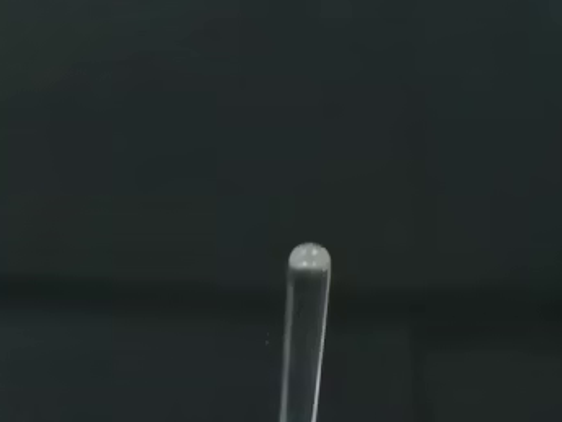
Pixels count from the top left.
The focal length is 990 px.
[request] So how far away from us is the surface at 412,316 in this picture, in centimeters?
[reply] The estimated depth of the surface at 412,316 from the camera is 49 centimeters.
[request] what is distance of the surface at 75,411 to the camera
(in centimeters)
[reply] From where the picture was taken, the surface at 75,411 is about 45 centimeters away.
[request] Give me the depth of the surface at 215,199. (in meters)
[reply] Seen from the camera, the surface at 215,199 lies at a depth of 0.55 meters.
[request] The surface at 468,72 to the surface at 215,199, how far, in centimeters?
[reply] The real-world distance between the surface at 468,72 and the surface at 215,199 is approximately 19 centimeters.
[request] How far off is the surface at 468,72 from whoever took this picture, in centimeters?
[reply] The depth of the surface at 468,72 is 63 centimeters.
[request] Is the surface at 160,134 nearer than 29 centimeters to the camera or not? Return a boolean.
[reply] false
